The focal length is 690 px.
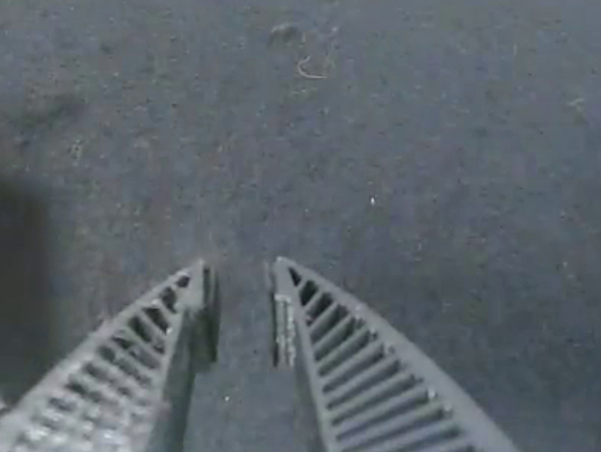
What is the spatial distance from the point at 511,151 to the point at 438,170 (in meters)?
0.026

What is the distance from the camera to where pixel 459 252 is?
22.2 centimetres

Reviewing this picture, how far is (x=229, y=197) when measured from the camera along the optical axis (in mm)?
234

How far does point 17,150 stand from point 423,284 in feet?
0.490

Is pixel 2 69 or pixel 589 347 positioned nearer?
pixel 589 347

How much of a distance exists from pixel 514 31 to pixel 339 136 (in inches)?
3.28

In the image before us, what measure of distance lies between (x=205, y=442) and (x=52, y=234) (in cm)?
8.5

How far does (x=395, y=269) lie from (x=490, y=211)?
3.8 cm

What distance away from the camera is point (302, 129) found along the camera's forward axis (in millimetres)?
247

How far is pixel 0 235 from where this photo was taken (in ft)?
0.749

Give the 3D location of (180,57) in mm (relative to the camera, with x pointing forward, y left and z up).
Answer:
(266, 47, 66)

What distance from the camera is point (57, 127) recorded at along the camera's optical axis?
25.0 centimetres

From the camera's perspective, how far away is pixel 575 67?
256mm

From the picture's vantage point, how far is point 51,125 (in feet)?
0.823

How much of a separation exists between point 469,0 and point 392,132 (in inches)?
2.84

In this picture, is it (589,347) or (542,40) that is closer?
(589,347)

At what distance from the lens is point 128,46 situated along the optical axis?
270 millimetres

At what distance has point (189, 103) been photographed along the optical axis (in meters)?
0.255

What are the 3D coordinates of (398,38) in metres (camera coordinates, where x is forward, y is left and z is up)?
(0.267, -0.038, 0.073)

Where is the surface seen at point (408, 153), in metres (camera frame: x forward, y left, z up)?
(0.241, -0.038, 0.025)
